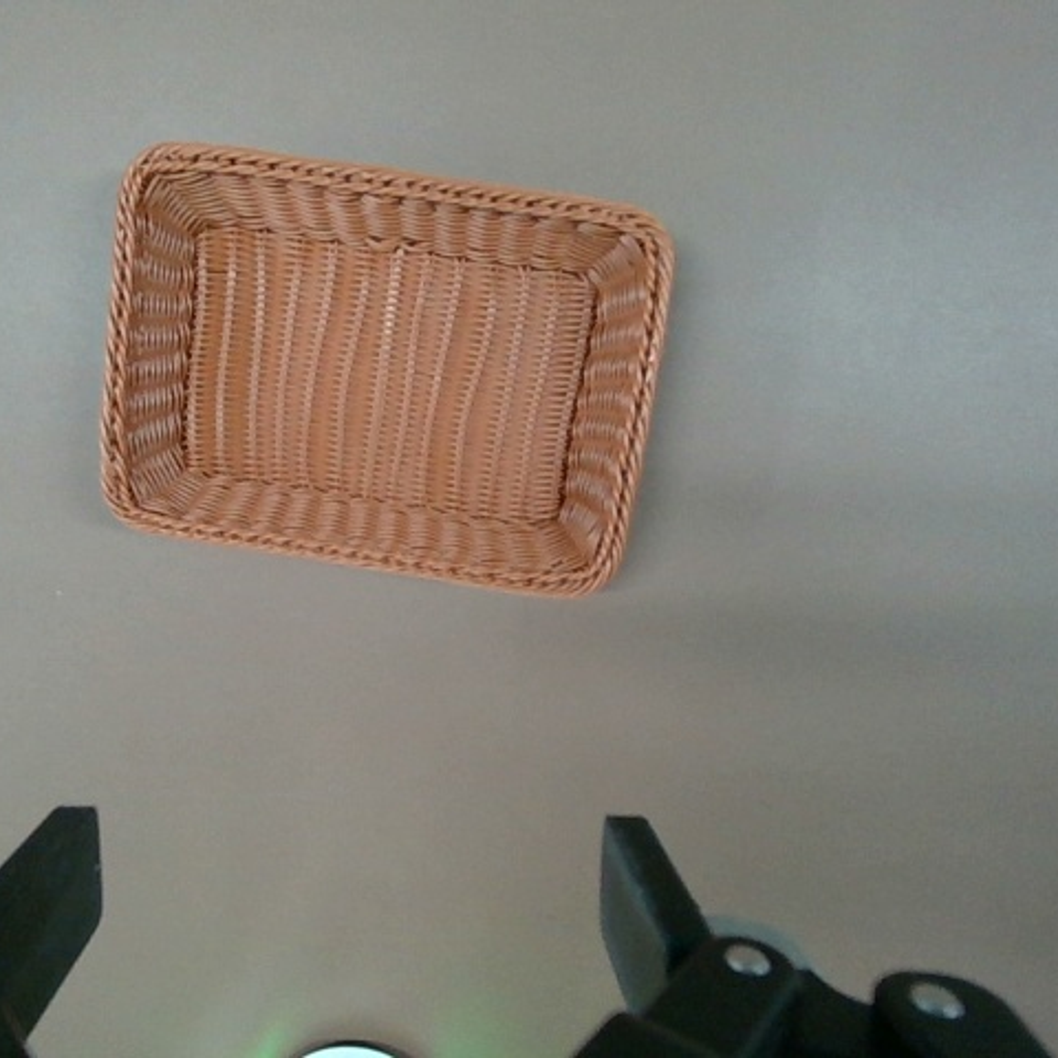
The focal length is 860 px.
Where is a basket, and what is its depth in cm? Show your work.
Position in the image: (382, 369)
Edges: (109, 329), (650, 409)
Size in pixels = √((650 − 109)² + (409 − 329)²) = 547 px
Physical size ≈ 34.4 cm
Distance = focal length × physical size / size in pixels = 860 × 34.4 / 547 = 54.1 cm
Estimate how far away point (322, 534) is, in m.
0.571
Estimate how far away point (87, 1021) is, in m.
0.711
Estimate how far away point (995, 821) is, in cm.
63.2
